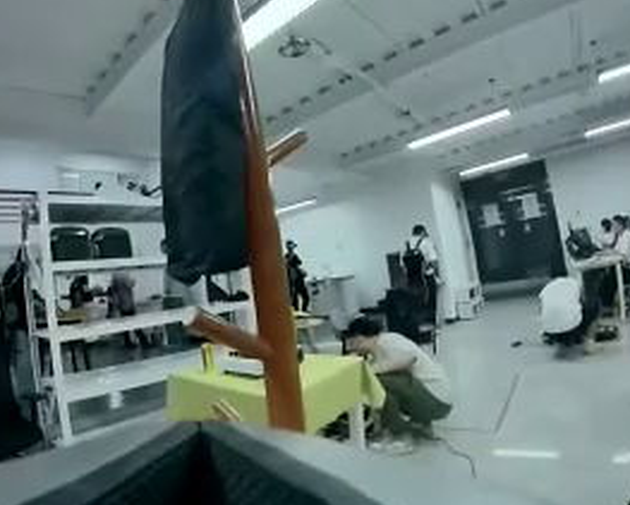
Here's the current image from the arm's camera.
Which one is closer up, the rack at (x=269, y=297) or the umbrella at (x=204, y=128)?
the umbrella
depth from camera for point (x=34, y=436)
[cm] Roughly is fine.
137 cm
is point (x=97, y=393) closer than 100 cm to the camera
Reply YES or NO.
NO
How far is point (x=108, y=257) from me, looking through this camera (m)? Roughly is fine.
1.95 m
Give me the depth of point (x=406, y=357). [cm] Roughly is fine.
210 cm
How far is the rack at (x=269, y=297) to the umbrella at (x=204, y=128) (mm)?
139 mm
